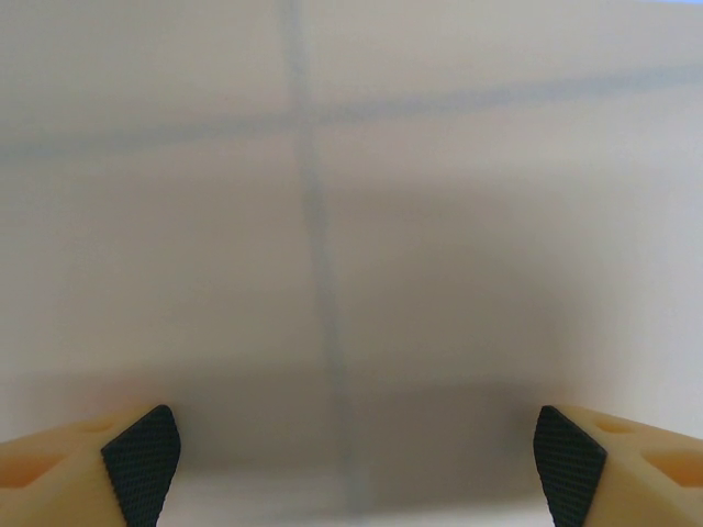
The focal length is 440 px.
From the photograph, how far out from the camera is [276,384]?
0.093 metres

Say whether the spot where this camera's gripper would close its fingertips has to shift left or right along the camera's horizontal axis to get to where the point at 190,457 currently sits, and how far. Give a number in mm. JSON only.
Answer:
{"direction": "left", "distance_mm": 36}

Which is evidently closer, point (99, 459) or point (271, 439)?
point (99, 459)

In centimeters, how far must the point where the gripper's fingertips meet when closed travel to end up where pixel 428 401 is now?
1.7

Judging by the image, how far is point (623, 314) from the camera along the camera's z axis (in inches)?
3.71

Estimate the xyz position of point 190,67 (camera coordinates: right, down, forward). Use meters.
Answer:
(-0.031, -0.039, 0.085)

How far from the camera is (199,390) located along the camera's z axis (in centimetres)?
9.3

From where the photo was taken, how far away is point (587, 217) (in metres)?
0.092

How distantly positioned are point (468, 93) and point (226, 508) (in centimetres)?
10.3

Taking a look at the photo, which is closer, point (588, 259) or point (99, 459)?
point (99, 459)

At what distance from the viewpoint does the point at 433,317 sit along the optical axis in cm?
9.3

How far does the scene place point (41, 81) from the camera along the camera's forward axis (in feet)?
0.278

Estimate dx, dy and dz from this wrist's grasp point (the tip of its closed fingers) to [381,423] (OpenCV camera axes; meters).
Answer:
(0.006, 0.000, 0.001)

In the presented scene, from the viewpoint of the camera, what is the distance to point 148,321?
3.57 inches

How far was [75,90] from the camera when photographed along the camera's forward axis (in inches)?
3.35

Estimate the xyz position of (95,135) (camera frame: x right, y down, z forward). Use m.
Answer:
(-0.051, -0.026, 0.086)

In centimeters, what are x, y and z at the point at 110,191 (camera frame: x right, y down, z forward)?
(-4.8, -1.5, 8.7)

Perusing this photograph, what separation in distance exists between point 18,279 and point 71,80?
1.65 inches

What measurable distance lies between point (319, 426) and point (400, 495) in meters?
0.025

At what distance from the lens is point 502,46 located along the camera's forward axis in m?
0.087

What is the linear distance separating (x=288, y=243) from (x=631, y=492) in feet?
0.234

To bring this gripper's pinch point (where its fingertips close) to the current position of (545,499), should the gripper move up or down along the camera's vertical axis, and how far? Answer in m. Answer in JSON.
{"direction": "down", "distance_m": 0.019}

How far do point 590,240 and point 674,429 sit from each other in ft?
0.158
